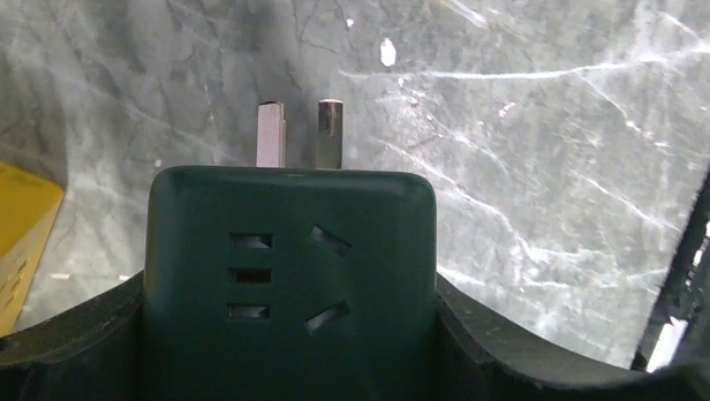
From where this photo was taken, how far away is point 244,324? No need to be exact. 88 mm.
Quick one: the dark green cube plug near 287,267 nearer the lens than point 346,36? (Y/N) Y.
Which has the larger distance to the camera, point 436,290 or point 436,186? Point 436,186.
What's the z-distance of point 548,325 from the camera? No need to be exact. 215 mm.
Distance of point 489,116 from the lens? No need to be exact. 175 mm.
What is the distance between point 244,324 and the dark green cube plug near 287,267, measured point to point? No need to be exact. 13 mm.
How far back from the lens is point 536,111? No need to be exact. 177 mm.
